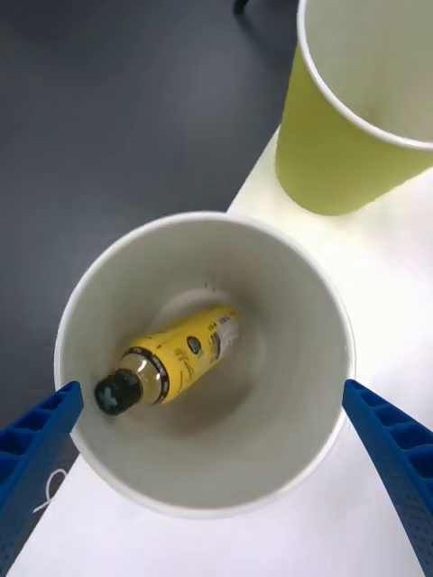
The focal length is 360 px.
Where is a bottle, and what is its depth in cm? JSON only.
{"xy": [164, 365], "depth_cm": 29.9}
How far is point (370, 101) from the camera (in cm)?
45.4
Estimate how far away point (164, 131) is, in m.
1.304
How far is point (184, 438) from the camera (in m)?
0.343
